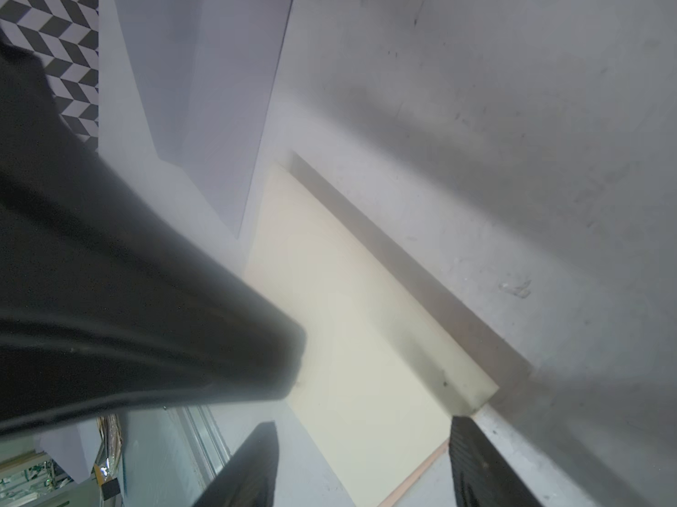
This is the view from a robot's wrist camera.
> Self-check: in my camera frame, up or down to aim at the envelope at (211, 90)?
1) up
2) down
1
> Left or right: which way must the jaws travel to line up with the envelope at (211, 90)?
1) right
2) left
2
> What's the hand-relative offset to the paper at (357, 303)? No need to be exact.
right 1 centimeter / up 1 centimeter / forward 5 centimeters
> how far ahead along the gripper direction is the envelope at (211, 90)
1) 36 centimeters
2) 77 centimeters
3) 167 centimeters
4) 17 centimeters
4
